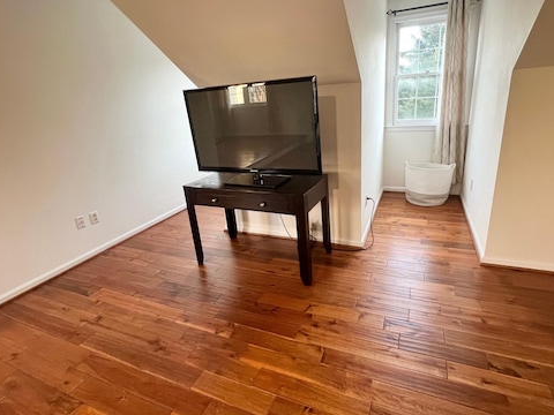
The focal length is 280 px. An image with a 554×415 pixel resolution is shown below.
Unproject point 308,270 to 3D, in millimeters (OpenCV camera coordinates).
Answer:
(234, 426, 1943)

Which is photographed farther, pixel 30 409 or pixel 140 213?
pixel 140 213

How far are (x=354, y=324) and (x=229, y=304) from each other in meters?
0.81

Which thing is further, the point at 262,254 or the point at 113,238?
the point at 113,238

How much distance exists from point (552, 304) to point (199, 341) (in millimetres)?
2071

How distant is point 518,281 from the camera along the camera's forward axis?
1781 mm

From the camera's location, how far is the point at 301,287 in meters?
1.97

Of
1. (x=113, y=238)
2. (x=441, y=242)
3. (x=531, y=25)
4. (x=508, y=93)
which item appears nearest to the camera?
(x=531, y=25)

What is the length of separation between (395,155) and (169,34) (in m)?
2.89

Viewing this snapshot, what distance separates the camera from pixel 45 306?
211 cm

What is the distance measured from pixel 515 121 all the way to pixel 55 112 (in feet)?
11.0

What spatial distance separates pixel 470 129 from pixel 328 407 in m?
3.09

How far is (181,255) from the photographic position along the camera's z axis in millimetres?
2586

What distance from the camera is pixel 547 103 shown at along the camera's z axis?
1.53 metres

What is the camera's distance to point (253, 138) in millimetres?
2047

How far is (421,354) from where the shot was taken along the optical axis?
1367 millimetres

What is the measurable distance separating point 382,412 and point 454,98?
316 centimetres

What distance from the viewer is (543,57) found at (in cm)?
142

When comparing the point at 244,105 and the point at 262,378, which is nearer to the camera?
the point at 262,378

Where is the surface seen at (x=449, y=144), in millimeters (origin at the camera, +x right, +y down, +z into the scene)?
(2065, -757, 3112)

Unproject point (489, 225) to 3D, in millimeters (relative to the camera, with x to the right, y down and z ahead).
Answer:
(1565, 125, 1918)

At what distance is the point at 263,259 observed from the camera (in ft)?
7.74

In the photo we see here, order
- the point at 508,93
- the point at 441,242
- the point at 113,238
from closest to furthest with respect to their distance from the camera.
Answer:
the point at 508,93 → the point at 441,242 → the point at 113,238
